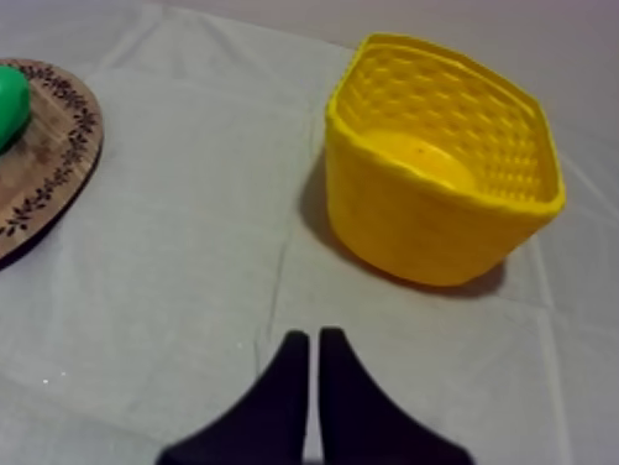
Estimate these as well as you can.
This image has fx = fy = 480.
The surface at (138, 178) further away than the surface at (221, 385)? Yes.
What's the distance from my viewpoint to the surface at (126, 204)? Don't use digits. Three hundred thirty-nine millimetres.
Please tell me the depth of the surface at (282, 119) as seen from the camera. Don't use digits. Four hundred fifty-five millimetres.
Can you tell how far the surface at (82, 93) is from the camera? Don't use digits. Three hundred ninety-nine millimetres.
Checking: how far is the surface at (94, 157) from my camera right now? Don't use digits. Three hundred forty-nine millimetres.
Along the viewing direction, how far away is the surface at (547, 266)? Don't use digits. Four hundred four millimetres.
